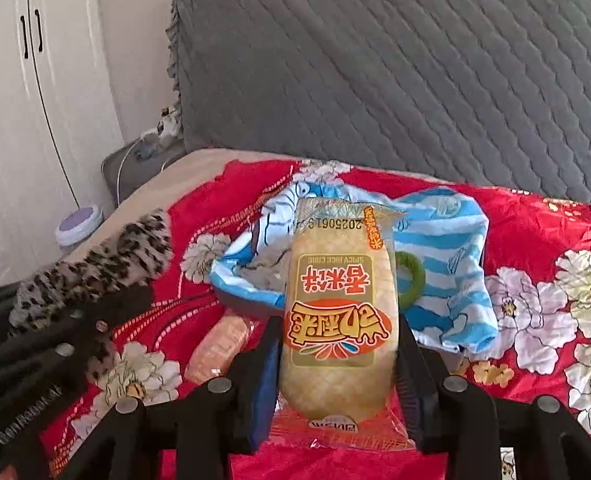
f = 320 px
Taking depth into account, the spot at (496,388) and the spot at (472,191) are 374 mm apart.
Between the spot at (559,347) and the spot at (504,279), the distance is 118 mm.
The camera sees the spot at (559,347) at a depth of 239 mm.
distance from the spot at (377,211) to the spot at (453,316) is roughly 226 mm
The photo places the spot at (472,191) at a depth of 496 mm.
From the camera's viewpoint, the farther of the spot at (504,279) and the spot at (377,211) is the spot at (504,279).
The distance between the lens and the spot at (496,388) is 229 mm.
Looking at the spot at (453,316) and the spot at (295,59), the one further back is the spot at (295,59).
